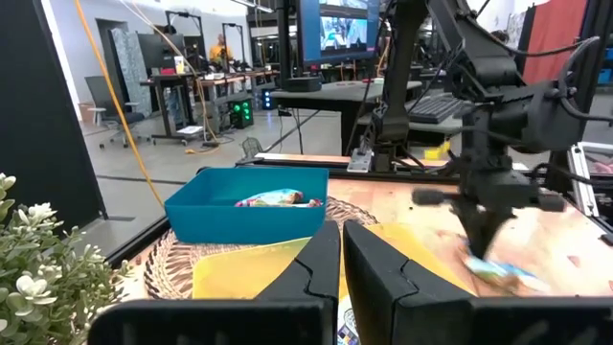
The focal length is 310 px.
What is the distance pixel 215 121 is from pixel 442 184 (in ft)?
14.252

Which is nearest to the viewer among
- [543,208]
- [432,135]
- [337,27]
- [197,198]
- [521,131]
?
[521,131]

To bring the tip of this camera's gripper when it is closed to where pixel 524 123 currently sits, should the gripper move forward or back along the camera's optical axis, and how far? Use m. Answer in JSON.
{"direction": "forward", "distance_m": 0.226}

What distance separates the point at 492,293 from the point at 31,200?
2.306 meters

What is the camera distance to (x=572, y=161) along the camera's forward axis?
594 millimetres

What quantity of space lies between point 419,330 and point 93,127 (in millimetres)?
5490

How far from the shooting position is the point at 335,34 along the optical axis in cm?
126.2

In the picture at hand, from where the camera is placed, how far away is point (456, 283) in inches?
12.48

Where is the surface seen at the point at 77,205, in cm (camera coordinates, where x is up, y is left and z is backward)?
(-20.3, 156.9, -207.5)

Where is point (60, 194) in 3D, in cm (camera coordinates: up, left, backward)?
(-11.8, 158.2, -195.4)

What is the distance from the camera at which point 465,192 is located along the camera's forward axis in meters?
0.416

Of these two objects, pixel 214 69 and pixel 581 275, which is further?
pixel 214 69

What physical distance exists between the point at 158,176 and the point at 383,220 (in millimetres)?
3027

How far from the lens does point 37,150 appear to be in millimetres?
1801

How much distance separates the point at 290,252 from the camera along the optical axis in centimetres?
38.9

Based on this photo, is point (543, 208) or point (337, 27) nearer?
point (543, 208)

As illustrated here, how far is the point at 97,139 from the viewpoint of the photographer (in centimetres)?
435.9

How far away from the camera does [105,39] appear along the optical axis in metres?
4.541

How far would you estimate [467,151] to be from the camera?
0.411 m

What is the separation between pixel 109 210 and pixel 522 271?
2.849 meters

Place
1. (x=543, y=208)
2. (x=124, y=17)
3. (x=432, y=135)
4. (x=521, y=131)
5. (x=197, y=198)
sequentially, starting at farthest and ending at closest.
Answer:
(x=124, y=17) → (x=432, y=135) → (x=197, y=198) → (x=543, y=208) → (x=521, y=131)

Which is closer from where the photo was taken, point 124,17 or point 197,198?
point 197,198

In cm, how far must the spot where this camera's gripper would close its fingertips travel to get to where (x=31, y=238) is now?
19.2

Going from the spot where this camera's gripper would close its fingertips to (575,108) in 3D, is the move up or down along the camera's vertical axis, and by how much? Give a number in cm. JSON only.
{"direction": "up", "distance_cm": 8.9}

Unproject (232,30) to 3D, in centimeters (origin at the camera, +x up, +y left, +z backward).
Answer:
(233.8, 123.4, -496.2)

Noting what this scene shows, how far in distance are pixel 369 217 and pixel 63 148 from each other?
2204 mm

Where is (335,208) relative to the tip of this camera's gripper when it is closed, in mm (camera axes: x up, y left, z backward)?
(-44, -41, -488)
